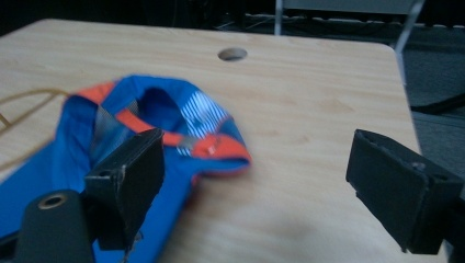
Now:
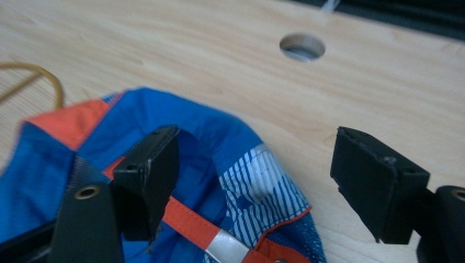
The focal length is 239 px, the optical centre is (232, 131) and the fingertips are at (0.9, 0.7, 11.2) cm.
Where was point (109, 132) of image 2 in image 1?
[117, 95]
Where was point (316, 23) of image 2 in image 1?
[242, 41]
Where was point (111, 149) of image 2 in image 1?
[119, 104]
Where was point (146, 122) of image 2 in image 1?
[137, 91]
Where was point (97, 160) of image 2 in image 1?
[110, 109]
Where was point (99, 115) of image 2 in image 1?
[110, 88]
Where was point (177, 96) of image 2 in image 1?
[155, 78]
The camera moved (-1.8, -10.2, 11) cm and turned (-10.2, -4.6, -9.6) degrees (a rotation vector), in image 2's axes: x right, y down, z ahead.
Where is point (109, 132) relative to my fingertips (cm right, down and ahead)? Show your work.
In image 1: (117, 95)
Lens distortion: small
Corrected for the turn = (117, 95) rotated by (10.2, 4.6, 9.6) degrees = (146, 34)
Parallax in y = 34 − 132 = -98 px
Pixels from centre = 34 − 131 = -97 px
Depth = (focal length × move down − pixels from centre × move ahead) ÷ parallax = (239 × (-10.2) − (-97) × 11) ÷ (-98) = (-2437.8 − (-1067)) ÷ (-98) = -1370.8 ÷ (-98) = 14.0 cm
Right of the camera = (x − centre x) × depth ÷ focal length = (109 − 232) × 14.0 ÷ 239 = -7.2 cm
Down from the camera = (y − centre y) × depth ÷ focal length = (132 − 131) × 14.0 ÷ 239 = 0.1 cm
Offset = (right, down, depth) − fingertips = (-7.2, 0.1, 14.0) − (0.9, 0.7, 11.2) = (-8.1, -0.6, 2.8) cm
Would the fingertips close on that exact spot? no
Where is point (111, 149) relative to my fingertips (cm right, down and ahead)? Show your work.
In image 1: (119, 104)
Lens distortion: small
Corrected for the turn = (119, 104) rotated by (10.2, 4.6, 9.6) degrees = (147, 44)
Parallax in y = 44 − 149 = -105 px
Pixels from centre = 44 − 131 = -87 px
Depth = (focal length × move down − pixels from centre × move ahead) ÷ parallax = (239 × (-10.2) − (-87) × 11) ÷ (-105) = (-2437.8 − (-957)) ÷ (-105) = -1480.8 ÷ (-105) = 14.1 cm
Right of the camera = (x − centre x) × depth ÷ focal length = (111 − 232) × 14.1 ÷ 239 = -7.1 cm
Down from the camera = (y − centre y) × depth ÷ focal length = (149 − 131) × 14.1 ÷ 239 = 1.1 cm
Offset = (right, down, depth) − fingertips = (-7.1, 1.1, 14.1) − (0.9, 0.7, 11.2) = (-8.0, 0.4, 2.9) cm
Would the fingertips close on that exact spot? no
